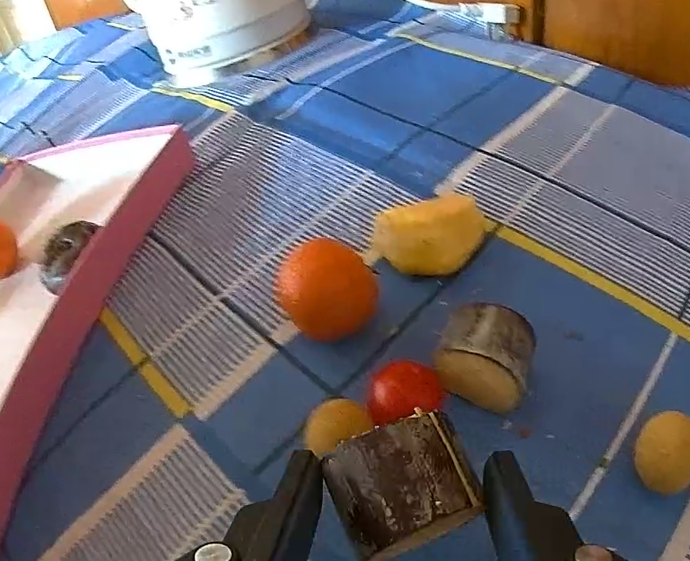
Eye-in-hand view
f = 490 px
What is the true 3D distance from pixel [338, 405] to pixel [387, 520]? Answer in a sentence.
Going straight from pixel [338, 405] to pixel [387, 520] covers 64 millimetres.
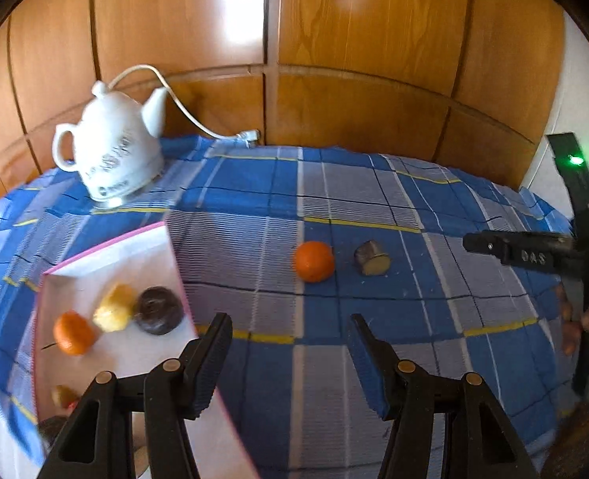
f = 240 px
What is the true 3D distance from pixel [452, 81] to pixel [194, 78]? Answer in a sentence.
Going straight from pixel [452, 81] to pixel [194, 78] covers 525 millimetres.
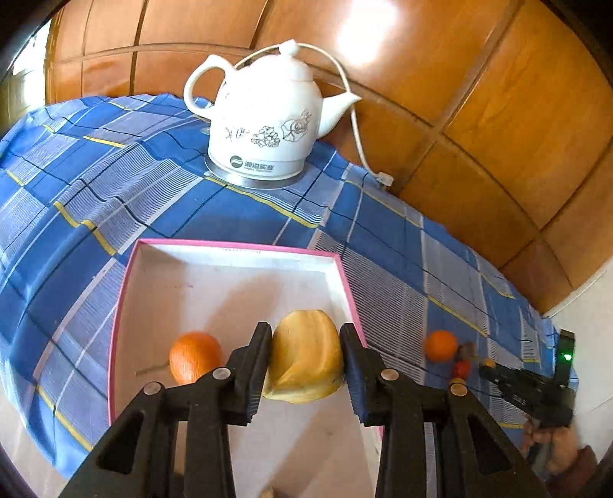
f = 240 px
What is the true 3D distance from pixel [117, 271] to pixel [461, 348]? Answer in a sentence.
Going straight from pixel [117, 271] to pixel [461, 348] covers 402 millimetres.
